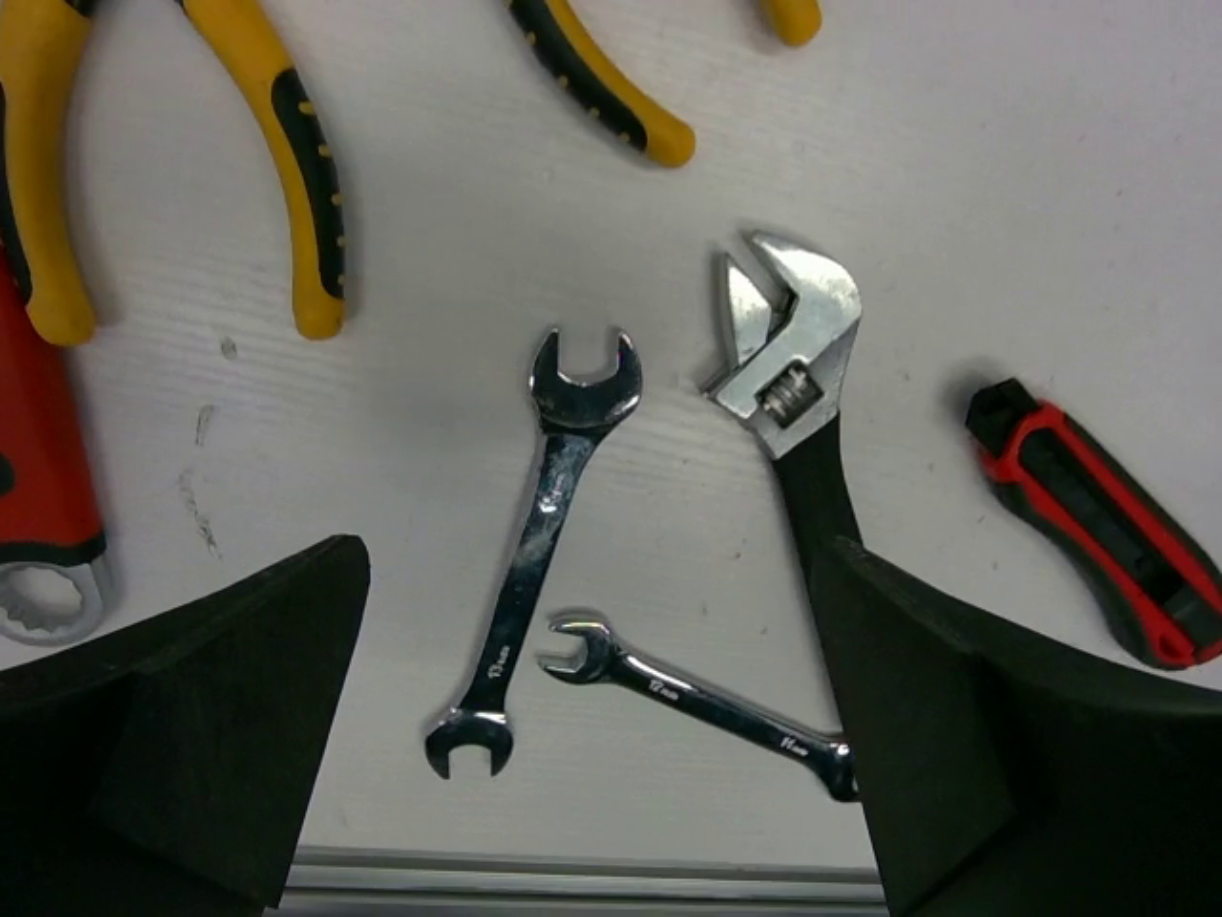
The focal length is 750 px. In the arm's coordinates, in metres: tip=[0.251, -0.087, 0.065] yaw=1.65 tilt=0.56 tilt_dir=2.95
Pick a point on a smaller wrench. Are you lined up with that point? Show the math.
Smaller wrench: pixel (604, 660)
Where the gripper would land: (557, 449)
Gap right in the picture ≈ 0.013 m
Gap up in the picture ≈ -0.072 m
Picture right, in the arm's axes = (cos(yaw), sin(yaw)) = (cos(1.65), sin(1.65)) = (-0.079, 0.997)
Picture up, in the arm's axes = (-sin(yaw), cos(yaw)) = (-0.997, -0.079)
Move = gap right × picture right + gap up × picture up = 0.013 × (-0.079, 0.997) + (-0.072) × (-0.997, -0.079) = (0.071, 0.019) m
Goal = tip + move = (0.251, -0.087) + (0.071, 0.019) = (0.322, -0.068) m
Distance to move = √(0.071² + 0.019²) = 0.073 m
Lined up (within 0.02 m)? 0.073 ≥ 0.02, so no
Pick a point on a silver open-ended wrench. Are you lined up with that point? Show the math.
Silver open-ended wrench: pixel (579, 411)
Where the gripper would land: (557, 449)
Gap right in the picture ≈ 0.007 m
Gap up in the picture ≈ 0.011 m
Picture right, in the arm's axes = (cos(yaw), sin(yaw)) = (cos(1.65), sin(1.65)) = (-0.079, 0.997)
Picture up, in the arm's axes = (-sin(yaw), cos(yaw)) = (-0.997, -0.079)
Move = gap right × picture right + gap up × picture up = 0.007 × (-0.079, 0.997) + 0.011 × (-0.997, -0.079) = (-0.012, 0.006) m
Goal = tip + move = (0.251, -0.087) + (-0.012, 0.006) = (0.239, -0.081) m
Distance to move = √((-0.012)² + 0.006²) = 0.013 m
Lined up (within 0.02 m)? 0.013 < 0.02, so yes
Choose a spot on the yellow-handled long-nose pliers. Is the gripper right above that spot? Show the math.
Yellow-handled long-nose pliers: pixel (41, 256)
Where the gripper would land: (557, 449)
Gap right in the picture ≈ -0.113 m
Gap up in the picture ≈ 0.056 m
Picture right, in the arm's axes = (cos(yaw), sin(yaw)) = (cos(1.65), sin(1.65)) = (-0.079, 0.997)
Picture up, in the arm's axes = (-sin(yaw), cos(yaw)) = (-0.997, -0.079)
Move = gap right × picture right + gap up × picture up = -0.113 × (-0.079, 0.997) + 0.056 × (-0.997, -0.079) = (-0.047, -0.117) m
Goal = tip + move = (0.251, -0.087) + (-0.047, -0.117) = (0.204, -0.204) m
Distance to move = √((-0.047)² + (-0.117)²) = 0.126 m
Lined up (within 0.02 m)? 0.126 ≥ 0.02, so no
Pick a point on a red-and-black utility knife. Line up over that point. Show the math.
Red-and-black utility knife: pixel (1156, 583)
Where the gripper would land: (557, 449)
Gap right in the picture ≈ 0.201 m
Gap up in the picture ≈ -0.057 m
Picture right, in the arm's axes = (cos(yaw), sin(yaw)) = (cos(1.65), sin(1.65)) = (-0.079, 0.997)
Picture up, in the arm's axes = (-sin(yaw), cos(yaw)) = (-0.997, -0.079)
Move = gap right × picture right + gap up × picture up = 0.201 × (-0.079, 0.997) + (-0.057) × (-0.997, -0.079) = (0.041, 0.205) m
Goal = tip + move = (0.251, -0.087) + (0.041, 0.205) = (0.292, 0.118) m
Distance to move = √(0.041² + 0.205²) = 0.209 m
Lined up to begin with (within 0.02 m)? 0.209 ≥ 0.02, so no
